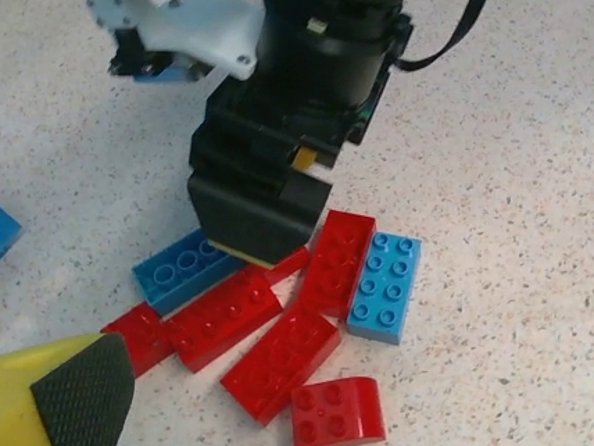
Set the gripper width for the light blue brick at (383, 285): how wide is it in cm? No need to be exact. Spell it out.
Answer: Three centimetres
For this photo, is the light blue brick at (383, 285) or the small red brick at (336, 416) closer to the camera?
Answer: The small red brick
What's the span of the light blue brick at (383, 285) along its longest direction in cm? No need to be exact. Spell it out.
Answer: Seven centimetres
